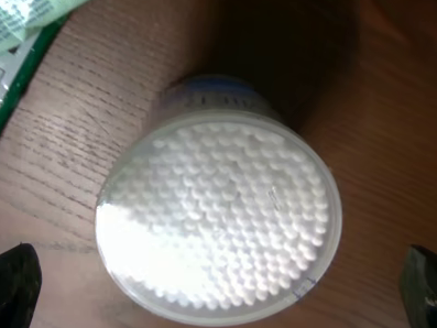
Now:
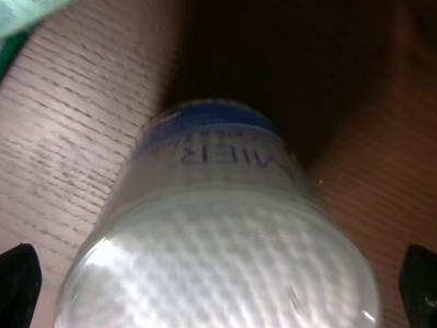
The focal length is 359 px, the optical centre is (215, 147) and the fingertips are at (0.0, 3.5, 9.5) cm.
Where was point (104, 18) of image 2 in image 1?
[119, 11]
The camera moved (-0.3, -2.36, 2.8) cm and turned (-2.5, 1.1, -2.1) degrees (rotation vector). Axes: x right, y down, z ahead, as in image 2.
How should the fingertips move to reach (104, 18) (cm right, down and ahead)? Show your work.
Same point in image 1: (119, 11)
Lens distortion: small
Without the rotation = (119, 11) rotated by (2.5, -1.1, 2.1) degrees = (115, -12)
Disparity in y = -12 - 18 = -30 px
Pixels from centre = -12 - 147 = -159 px
Depth = (focal length * move down - pixels from centre * move ahead) / disparity = (359 * (-2.36) - (-159) * 2.8) / (-30) = (-847.24 - (-445.2)) / (-30) = -402.04 / (-30) = 13.4 cm
Right of the camera = (x - centre x) * depth / focal length = (104 - 215) * 13.4 / 359 = -4.1 cm
Down from the camera = (y - centre y) * depth / focal length = (18 - 147) * 13.4 / 359 = -4.8 cm
From the fingertips = (right, down, depth) - fingertips = (-4.1, -4.8, 13.4) - (0.0, 3.5, 9.5) = (-4.1, -8.3, 3.9) cm
Is that point where the fingertips would close? no
